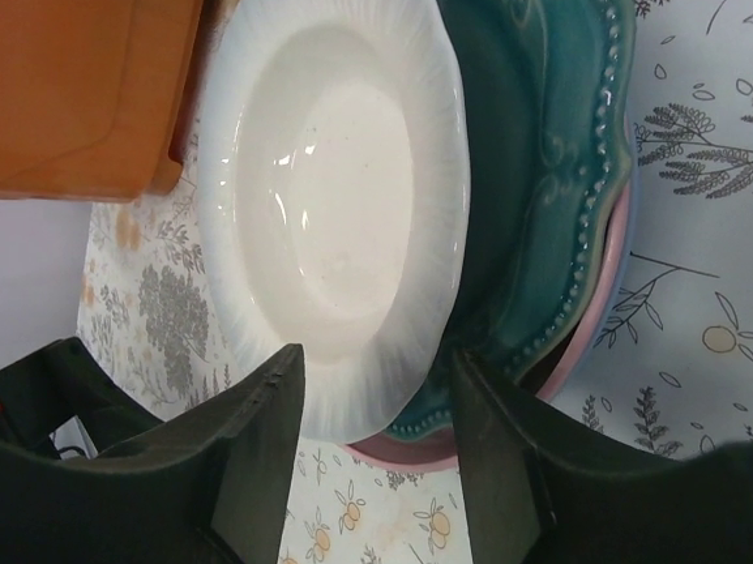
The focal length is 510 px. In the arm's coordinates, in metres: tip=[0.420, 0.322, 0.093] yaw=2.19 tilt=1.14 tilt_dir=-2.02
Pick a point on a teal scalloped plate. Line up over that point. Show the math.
Teal scalloped plate: pixel (542, 38)
Spot straight below the gripper: (392, 353)
Offset right in the image ≈ 0.040 m
Offset up in the image ≈ 0.088 m
Image right, in the arm's axes = (cos(yaw), sin(yaw)) = (cos(2.19), sin(2.19)) = (-0.580, 0.814)
Image up, in the arm's axes = (-sin(yaw), cos(yaw)) = (-0.814, -0.580)
Move = offset right * image right + offset up * image up = 0.040 * (-0.580, 0.814) + 0.088 * (-0.814, -0.580) = (-0.095, -0.018) m
Target = tip + move = (0.420, 0.322) + (-0.095, -0.018) = (0.325, 0.304) m
Distance to move = sqrt((-0.095)^2 + (-0.018)^2) = 0.097 m
Lined up before moving (within 0.02 m)? 0.097 >= 0.02, so no
